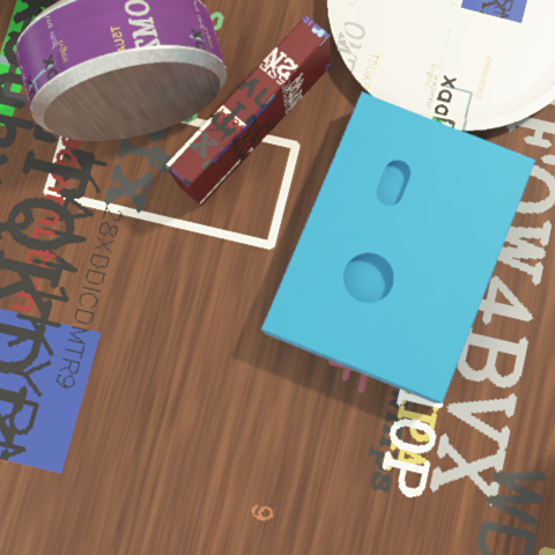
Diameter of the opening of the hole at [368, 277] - 1 inch
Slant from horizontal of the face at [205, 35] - 66 degrees
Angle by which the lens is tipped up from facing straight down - 9 degrees
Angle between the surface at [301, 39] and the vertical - 90 degrees
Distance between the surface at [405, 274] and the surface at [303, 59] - 4 inches
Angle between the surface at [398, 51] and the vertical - 90 degrees
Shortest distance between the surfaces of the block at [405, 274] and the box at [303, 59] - 1 inch
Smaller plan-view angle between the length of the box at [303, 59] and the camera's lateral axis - 48 degrees
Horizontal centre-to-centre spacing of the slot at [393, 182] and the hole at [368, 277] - 2 inches
